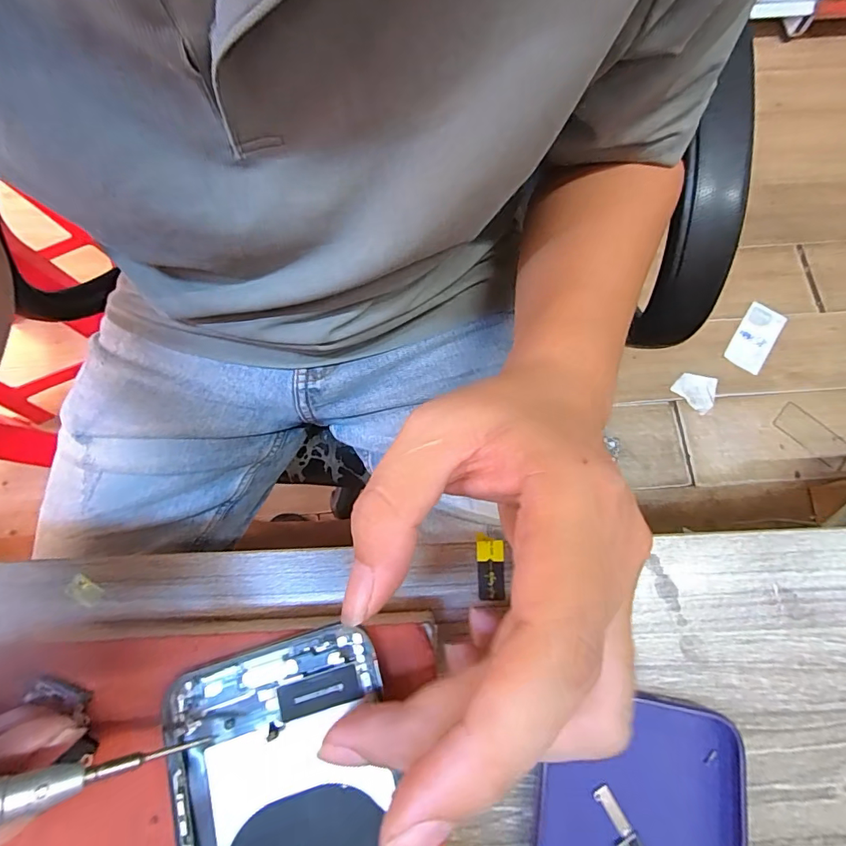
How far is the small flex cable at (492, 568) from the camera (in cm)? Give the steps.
Endpoints: (490, 536), (490, 602)
True size: about 2.9 cm
Size in pixels = 602 - 536 = 66 px
Focal length: about 460 px
Distance = focal length * true size / size in pixels = 460 * 2.9 / 66 = 20.2 cm
